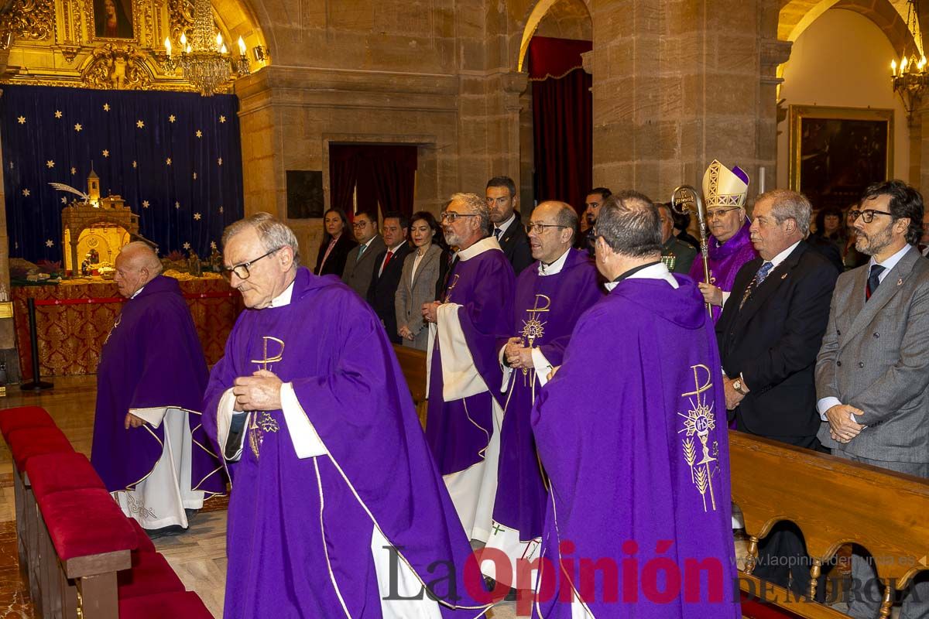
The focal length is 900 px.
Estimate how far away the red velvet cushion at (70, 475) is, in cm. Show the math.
Opposite edges: (27, 478), (94, 469)
True size: about 26.5 cm
Size in the image = sqrt((94 - 27)^2 + (478 - 469)^2) = 68 px
Distance from the camera = focal length * true size / size in the image = 900 * 26.5 / 68 = 350.7 cm
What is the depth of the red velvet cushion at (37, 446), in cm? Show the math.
Opposite edges: (12, 459), (67, 438)
True size: about 26.6 cm
Size in the image = sqrt((67 - 12)^2 + (459 - 438)^2) = 59 px
Distance from the camera = focal length * true size / size in the image = 900 * 26.6 / 59 = 405.8 cm
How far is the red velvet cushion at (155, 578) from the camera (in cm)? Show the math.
Opposite edges: (118, 586), (185, 586)
True size: about 26.8 cm
Size in the image = 185 - 118 = 67 px
Distance from the camera = focal length * true size / size in the image = 900 * 26.8 / 67 = 360.0 cm
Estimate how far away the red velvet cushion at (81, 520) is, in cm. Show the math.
Opposite edges: (48, 532), (128, 519)
True size: about 26.0 cm
Size in the image = sqrt((128 - 48)^2 + (532 - 519)^2) = 81 px
Distance from the camera = focal length * true size / size in the image = 900 * 26.0 / 81 = 288.9 cm
